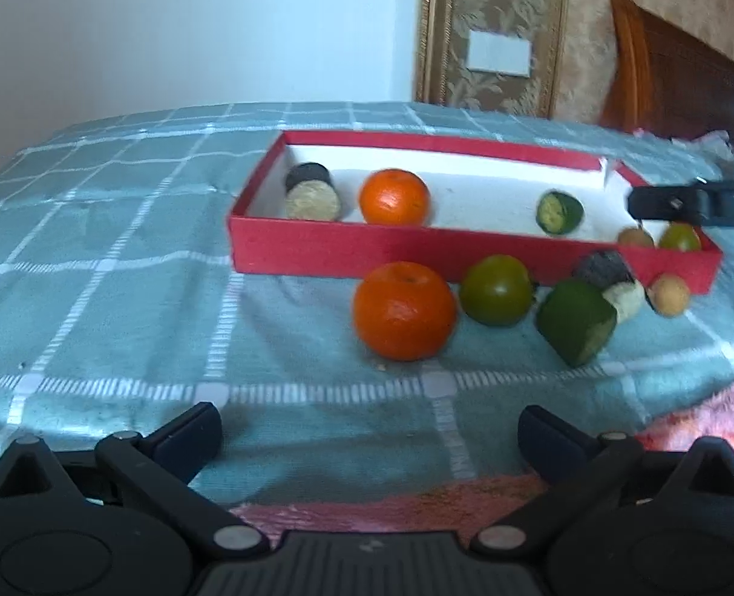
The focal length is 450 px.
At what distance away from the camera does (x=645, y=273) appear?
0.23 metres

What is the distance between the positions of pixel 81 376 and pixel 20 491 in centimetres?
10.8

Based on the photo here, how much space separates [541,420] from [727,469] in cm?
5.9

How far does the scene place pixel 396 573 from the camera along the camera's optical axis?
0.175 ft

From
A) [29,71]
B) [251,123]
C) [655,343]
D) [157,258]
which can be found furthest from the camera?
[29,71]

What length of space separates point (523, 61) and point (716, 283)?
829mm

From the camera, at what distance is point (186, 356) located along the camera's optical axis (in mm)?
181

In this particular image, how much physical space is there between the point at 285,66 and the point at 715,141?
1421mm

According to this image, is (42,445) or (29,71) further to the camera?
(29,71)

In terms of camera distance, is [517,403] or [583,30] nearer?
[517,403]

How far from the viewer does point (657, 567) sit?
0.147 feet

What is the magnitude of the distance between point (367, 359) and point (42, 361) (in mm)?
151

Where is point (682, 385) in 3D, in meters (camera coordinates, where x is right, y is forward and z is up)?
(0.152, 0.176, -0.042)

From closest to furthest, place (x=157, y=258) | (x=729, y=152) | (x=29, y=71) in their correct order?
(x=157, y=258) → (x=29, y=71) → (x=729, y=152)

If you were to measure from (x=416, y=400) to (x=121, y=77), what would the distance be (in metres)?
0.86

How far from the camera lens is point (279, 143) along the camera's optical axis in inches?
13.76

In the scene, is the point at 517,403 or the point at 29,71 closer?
the point at 517,403

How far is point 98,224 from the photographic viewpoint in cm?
28.3

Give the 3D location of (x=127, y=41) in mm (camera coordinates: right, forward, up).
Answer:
(-457, 667, 488)

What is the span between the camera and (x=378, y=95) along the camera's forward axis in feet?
2.99

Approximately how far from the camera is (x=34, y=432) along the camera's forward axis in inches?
5.34

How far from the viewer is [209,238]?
0.27m

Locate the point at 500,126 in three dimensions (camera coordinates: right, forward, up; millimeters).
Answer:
(190, 589, 244)
